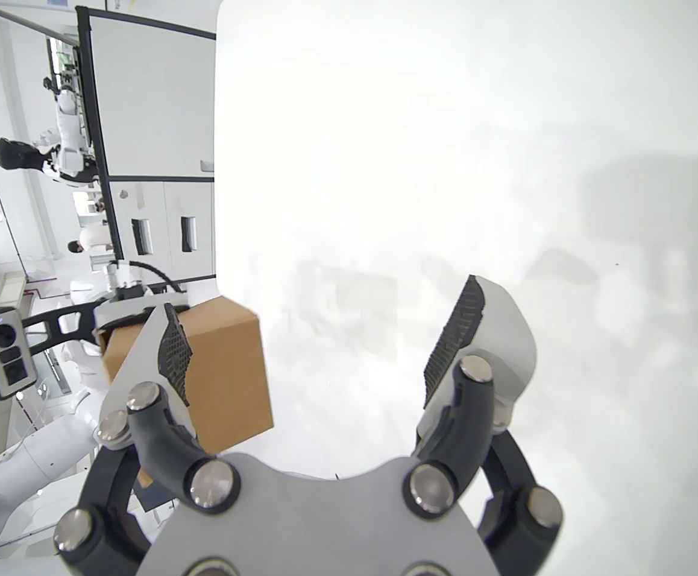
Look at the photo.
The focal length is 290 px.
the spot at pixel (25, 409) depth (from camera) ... 371.1 centimeters
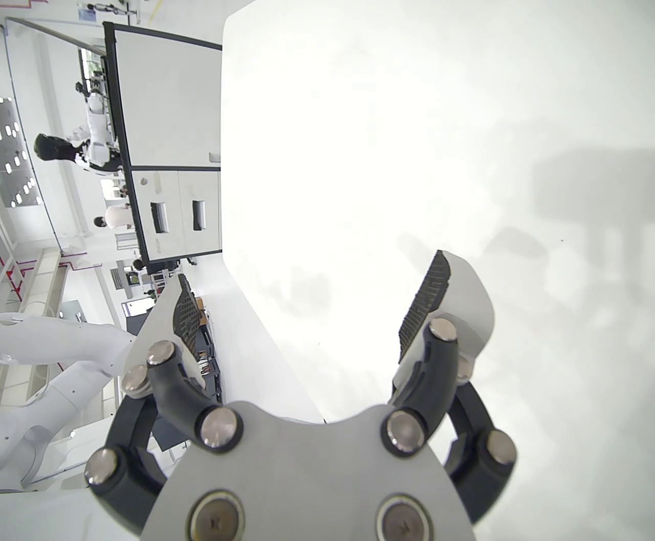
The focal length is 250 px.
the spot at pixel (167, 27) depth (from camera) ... 397.3 centimeters
